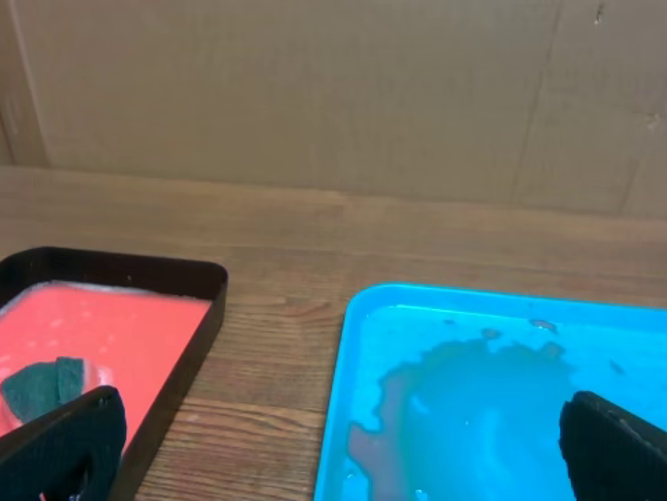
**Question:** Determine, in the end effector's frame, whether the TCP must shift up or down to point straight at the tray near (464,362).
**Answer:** down

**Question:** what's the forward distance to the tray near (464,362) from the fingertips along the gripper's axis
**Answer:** 0.200 m

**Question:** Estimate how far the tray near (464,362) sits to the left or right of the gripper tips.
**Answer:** right: 0.091 m

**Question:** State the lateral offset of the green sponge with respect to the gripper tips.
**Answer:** left: 0.178 m

